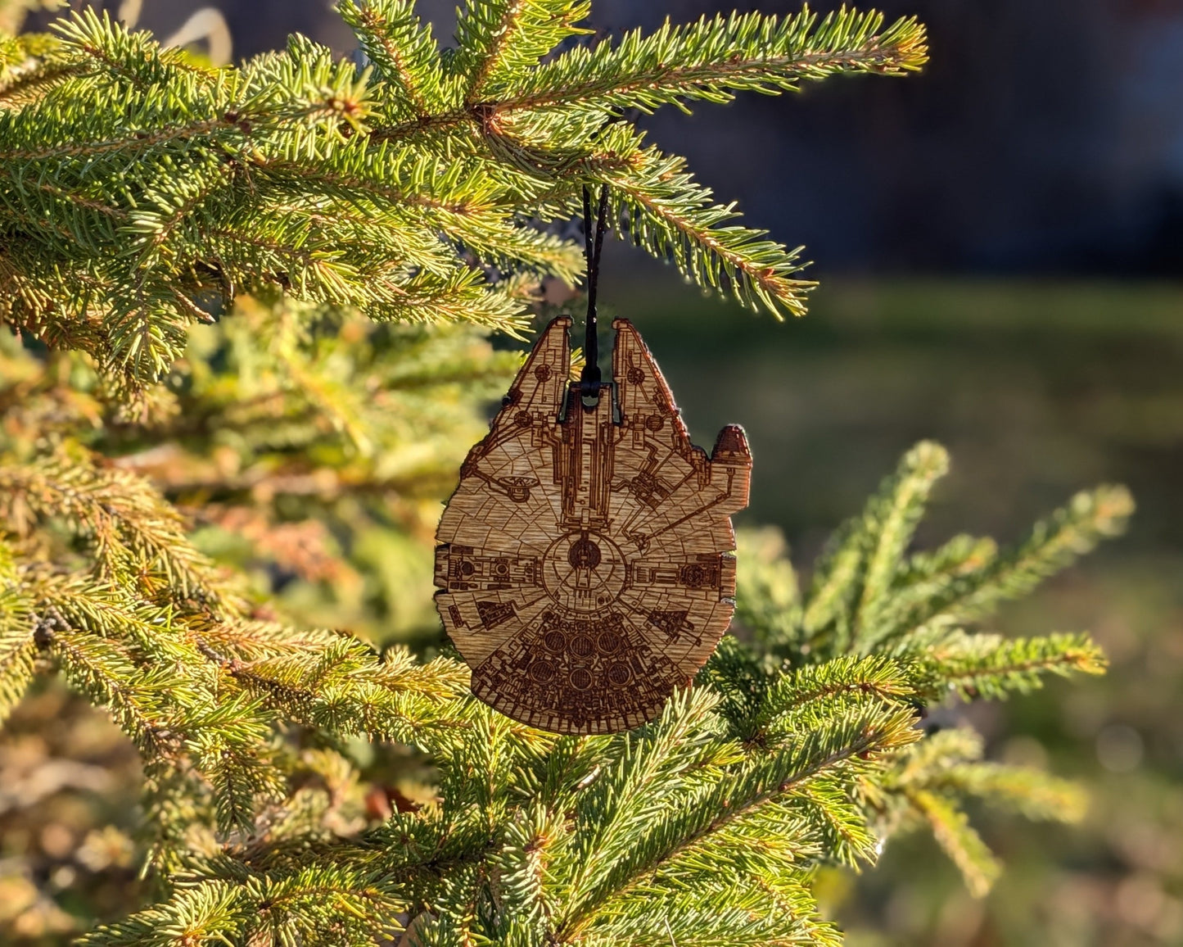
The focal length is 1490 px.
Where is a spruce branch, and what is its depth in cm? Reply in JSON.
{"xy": [722, 61], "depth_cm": 28.8}
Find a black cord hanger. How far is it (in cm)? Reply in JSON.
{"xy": [592, 284], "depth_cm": 33.5}
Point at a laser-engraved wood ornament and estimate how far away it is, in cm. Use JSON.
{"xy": [588, 545], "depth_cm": 33.2}
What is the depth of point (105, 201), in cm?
29.9
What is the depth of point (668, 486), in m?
0.330
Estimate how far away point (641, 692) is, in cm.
33.2
